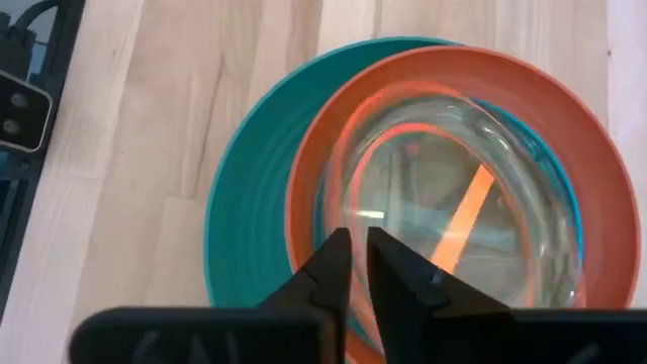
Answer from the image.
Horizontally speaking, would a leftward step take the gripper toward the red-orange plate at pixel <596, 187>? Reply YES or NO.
NO
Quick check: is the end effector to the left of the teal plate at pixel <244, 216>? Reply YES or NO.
NO
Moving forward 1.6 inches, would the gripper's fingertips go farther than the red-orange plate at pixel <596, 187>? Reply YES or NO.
NO
